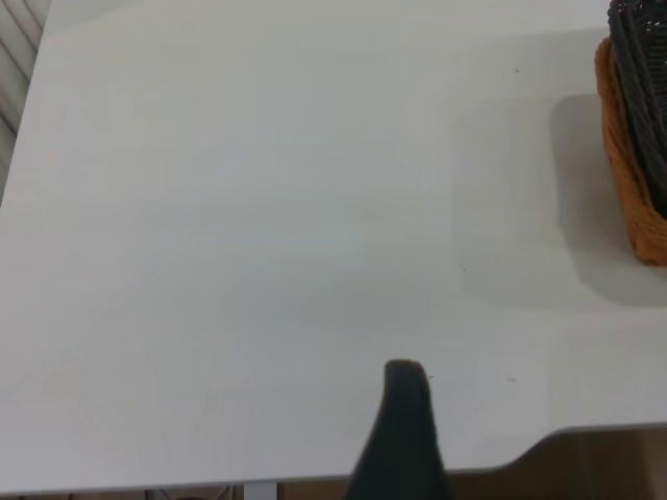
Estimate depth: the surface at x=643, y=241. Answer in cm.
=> 45.8 cm
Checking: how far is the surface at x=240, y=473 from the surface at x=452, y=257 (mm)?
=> 232 mm
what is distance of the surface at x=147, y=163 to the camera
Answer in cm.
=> 57.7 cm
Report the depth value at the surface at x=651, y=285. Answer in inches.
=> 19.6 in
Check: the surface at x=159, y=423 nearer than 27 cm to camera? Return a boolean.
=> false
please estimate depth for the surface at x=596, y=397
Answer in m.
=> 0.461 m
